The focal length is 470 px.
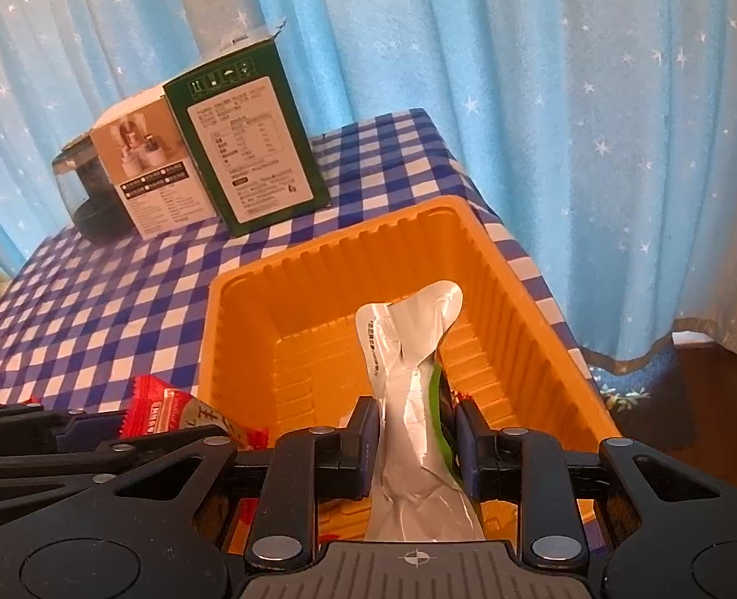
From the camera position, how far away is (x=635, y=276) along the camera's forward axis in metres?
0.84

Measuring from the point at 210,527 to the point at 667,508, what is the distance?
0.07 metres

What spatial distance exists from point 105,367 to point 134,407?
31.8 cm

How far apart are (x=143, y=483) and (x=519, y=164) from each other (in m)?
0.82

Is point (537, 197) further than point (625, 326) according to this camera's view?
No

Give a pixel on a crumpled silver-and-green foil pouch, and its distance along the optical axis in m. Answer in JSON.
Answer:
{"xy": [411, 384], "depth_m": 0.141}

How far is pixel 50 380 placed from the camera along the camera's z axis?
0.45m

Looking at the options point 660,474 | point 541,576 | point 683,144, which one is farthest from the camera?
point 683,144

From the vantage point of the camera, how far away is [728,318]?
3.080 feet

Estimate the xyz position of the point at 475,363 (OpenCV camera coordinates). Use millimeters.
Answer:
(73, 44, 320)

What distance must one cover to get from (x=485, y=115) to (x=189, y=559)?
815mm

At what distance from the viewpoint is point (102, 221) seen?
63.5cm

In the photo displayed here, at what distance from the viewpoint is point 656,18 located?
519 millimetres

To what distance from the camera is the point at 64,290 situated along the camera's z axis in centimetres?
59.8

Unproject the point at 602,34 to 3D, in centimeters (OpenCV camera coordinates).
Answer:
(33.8, -39.8, 57.1)

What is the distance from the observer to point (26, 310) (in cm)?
59.2

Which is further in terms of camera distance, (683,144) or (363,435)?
(683,144)

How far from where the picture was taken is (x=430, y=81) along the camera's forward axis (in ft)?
2.29
